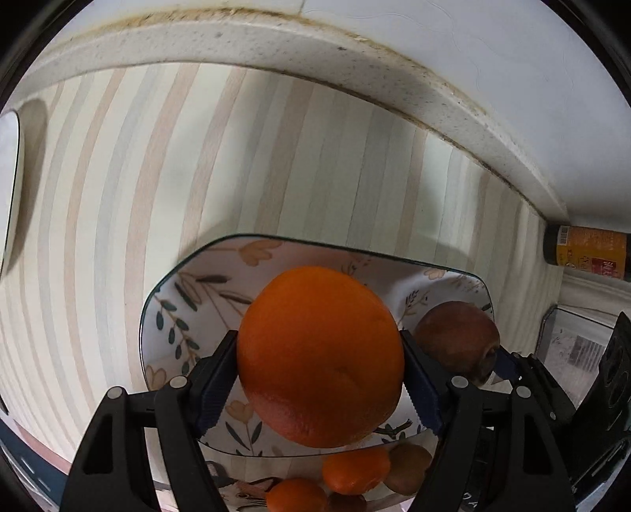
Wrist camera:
**Question:** Is the spot at pixel column 260, row 229 more remote from the camera than the spot at pixel column 263, row 310? Return a boolean.
**Answer:** true

**Question:** Give me the depth of the spot at pixel column 520, row 241. Use cm. Leave out the unit.
**Answer:** 21.4

**Question:** Guess how far the spot at pixel column 178, row 243 is from the lens. Use cm. Leave out the unit.
**Answer:** 12.6

**Question:** Can you tell me which is farther away, the spot at pixel column 338, row 116 or the spot at pixel column 404, row 206?
**Answer:** spot at pixel column 404, row 206

**Question:** Would the spot at pixel column 417, row 151 be more than 10 cm from the camera in this shot? Return a boolean.
**Answer:** true

